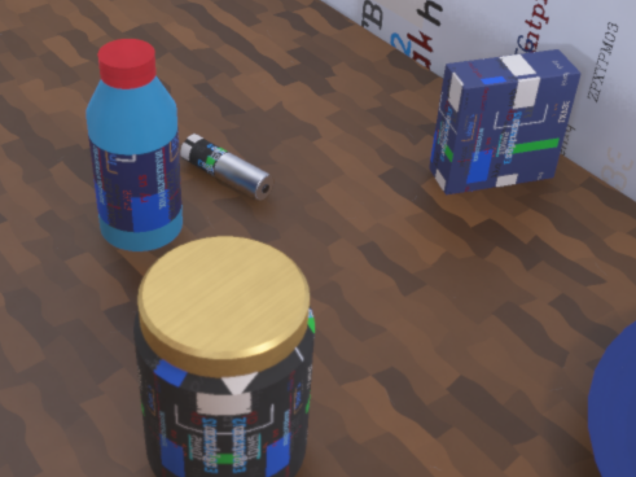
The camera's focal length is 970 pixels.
Compute the depth of the bottle at 134,149 in camera coordinates. Measure in inches.
20.5 in
Which is further off, the point at 145,389 or the battery at 227,167?
The battery at 227,167
When you look at this photo, can you tell me which of the two, the box at 501,119 or the point at 433,118, is positioned farther away from the camera that took it?
The point at 433,118
What's the z-distance of the point at 297,307 from the camera, in inches?
15.5 in
Camera-to-point at 261,167 range, in inches?
25.0 in
What's the distance from my viewpoint to the point at 511,287, in inches?
22.2 in
camera to the point at 202,289 distance pls
Measure in inches.
15.7 in
Where along the depth axis is the point at 610,399, counting from the camera, in inches?
18.9 in
